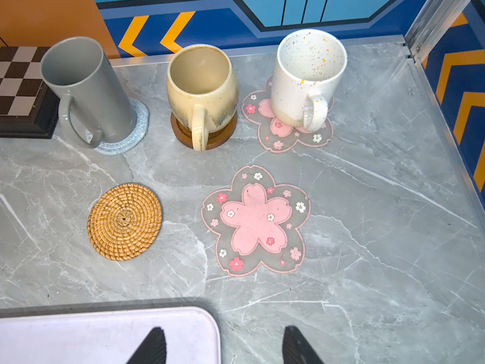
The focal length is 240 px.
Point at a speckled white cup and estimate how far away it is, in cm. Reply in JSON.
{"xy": [312, 53], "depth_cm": 35.3}
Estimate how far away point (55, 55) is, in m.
0.31
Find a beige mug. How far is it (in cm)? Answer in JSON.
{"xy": [201, 77], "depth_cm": 35.9}
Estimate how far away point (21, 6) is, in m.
0.40
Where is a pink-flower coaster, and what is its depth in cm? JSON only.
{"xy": [257, 213], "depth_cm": 34.6}
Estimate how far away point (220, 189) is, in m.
0.36
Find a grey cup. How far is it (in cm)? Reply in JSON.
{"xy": [94, 107], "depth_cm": 32.3}
